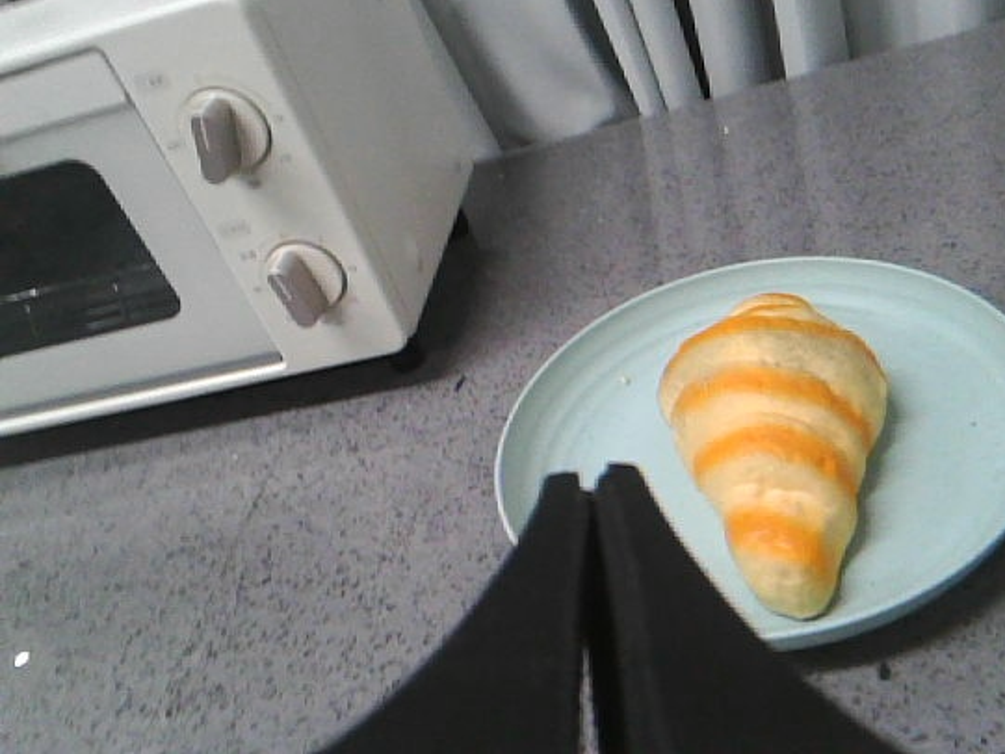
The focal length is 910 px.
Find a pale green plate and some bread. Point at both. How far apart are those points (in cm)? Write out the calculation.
Pale green plate: pixel (955, 467), depth ≈ 32.0 cm
Bread: pixel (773, 396), depth ≈ 31.3 cm
Gap in the image plane ≈ 6.9 cm
Depth gap = 32.0 - 31.3 = 0.7 cm
Straight-line distance = √(gap in the image plane² + depth gap²) = √(6.9² + 0.7²) = 6.9 cm
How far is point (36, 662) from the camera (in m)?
0.368
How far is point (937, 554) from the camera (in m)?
0.291
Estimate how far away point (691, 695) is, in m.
0.067
